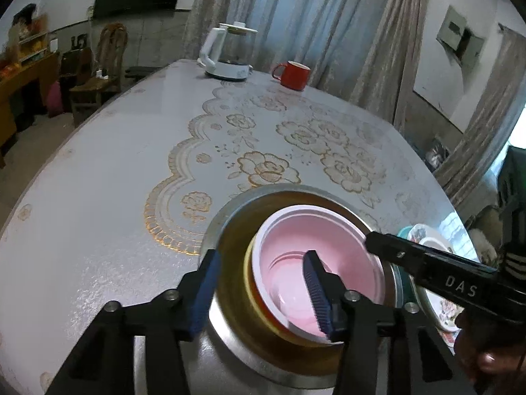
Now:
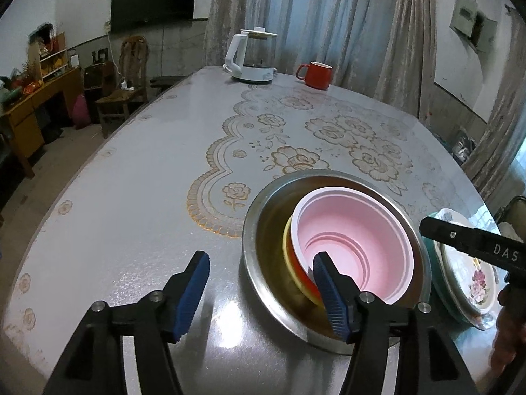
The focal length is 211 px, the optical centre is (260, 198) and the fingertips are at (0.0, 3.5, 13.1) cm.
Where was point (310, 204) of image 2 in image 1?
[277, 223]
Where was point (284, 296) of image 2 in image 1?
[239, 325]
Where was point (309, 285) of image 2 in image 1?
[267, 312]
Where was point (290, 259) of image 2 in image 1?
[249, 283]
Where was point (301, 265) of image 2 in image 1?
[260, 291]
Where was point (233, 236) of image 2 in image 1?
[192, 253]
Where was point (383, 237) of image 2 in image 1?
[353, 259]
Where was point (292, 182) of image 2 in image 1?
[261, 196]
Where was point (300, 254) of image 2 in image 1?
[260, 279]
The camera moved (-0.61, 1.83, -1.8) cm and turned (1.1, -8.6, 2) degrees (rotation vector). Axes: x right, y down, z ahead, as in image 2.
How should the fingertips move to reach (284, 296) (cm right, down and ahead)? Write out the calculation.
Same point in image 1: (239, 325)
Lens distortion: too large to triangulate
Depth by eye ≈ 12.3 cm
Right of the camera ≈ 1.5 cm
Down from the camera ≈ 6.2 cm
From the fingertips = (right, down, depth) − fingertips = (1.5, 6.2, 12.3) − (0.0, 3.5, 13.1) = (1.5, 2.7, -0.8) cm
Between the fingers? no
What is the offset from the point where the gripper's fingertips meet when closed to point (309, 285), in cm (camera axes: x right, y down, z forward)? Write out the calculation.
Same point in image 1: (267, 312)
Lens distortion: too large to triangulate
Depth by eye ≈ 12.3 cm
Right of the camera ≈ 3.1 cm
Down from the camera ≈ 5.5 cm
From the fingertips = (right, down, depth) − fingertips = (3.1, 5.5, 12.3) − (0.0, 3.5, 13.1) = (3.1, 2.0, -0.8) cm
Between the fingers? maybe
